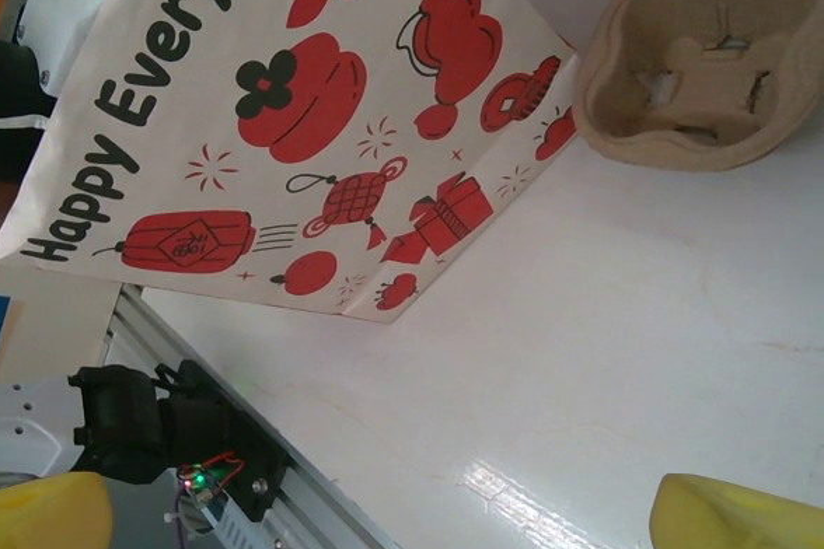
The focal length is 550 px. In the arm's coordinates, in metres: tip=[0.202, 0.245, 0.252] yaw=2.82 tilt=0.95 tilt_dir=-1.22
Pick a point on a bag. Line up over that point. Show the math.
Bag: at (286, 137)
Where the gripper would land: (696, 456)
Offset right in the picture ≈ -0.103 m
Offset up in the picture ≈ 0.133 m
Picture right, in the arm's axes = (cos(yaw), sin(yaw)) = (cos(2.82), sin(2.82)) = (-0.949, 0.316)
Picture up, in the arm's axes = (-sin(yaw), cos(yaw)) = (-0.316, -0.949)
Move = offset right · picture right + offset up · picture up = -0.103 · (-0.949, 0.316) + 0.133 · (-0.316, -0.949) = (0.056, -0.159) m
New position = tip + move = (0.202, 0.245) + (0.056, -0.159) = (0.258, 0.086) m
Length of the move = √(0.056² + (-0.159)²) = 0.169 m
Lined up already (within 0.02 m)? 0.169 ≥ 0.02, so no
